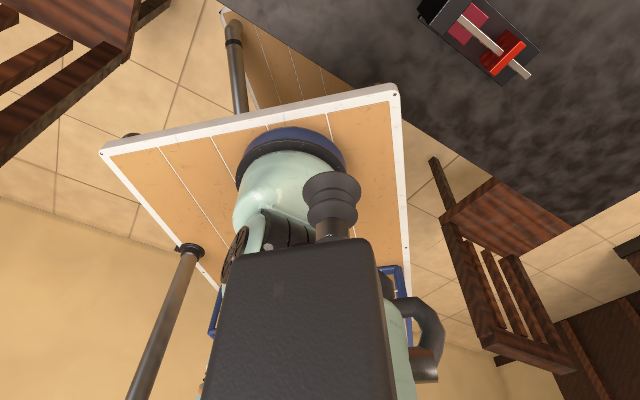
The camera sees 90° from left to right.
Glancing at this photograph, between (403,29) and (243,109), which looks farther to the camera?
(243,109)

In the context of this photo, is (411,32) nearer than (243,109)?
Yes

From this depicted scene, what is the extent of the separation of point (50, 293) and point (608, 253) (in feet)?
11.629

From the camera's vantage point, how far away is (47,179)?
184.8 centimetres

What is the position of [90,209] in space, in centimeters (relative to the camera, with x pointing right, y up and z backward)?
(-144.5, -6.0, -201.8)

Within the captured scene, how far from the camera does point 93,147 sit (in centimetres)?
168.4

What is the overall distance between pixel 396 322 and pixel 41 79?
1931mm

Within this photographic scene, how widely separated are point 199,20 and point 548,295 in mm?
3108

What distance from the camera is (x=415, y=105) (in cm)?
66.4

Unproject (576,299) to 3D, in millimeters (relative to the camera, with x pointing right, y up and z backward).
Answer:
(2140, -830, -2674)

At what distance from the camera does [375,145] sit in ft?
1.584

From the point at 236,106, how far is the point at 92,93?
2.959 feet

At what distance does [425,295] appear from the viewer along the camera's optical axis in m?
2.675

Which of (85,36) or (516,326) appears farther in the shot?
(516,326)

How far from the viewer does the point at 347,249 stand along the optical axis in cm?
6.5

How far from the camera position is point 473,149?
2.418 feet

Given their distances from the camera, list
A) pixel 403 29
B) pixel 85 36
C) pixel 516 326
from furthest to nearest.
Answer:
1. pixel 516 326
2. pixel 85 36
3. pixel 403 29

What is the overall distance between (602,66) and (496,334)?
0.802m

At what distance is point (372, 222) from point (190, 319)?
192.6cm

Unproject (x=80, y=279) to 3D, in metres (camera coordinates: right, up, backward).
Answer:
(-1.427, -0.474, -1.909)

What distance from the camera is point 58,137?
5.395 feet

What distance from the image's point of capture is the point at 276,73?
4.095 feet

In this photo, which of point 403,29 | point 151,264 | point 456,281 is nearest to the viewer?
point 403,29
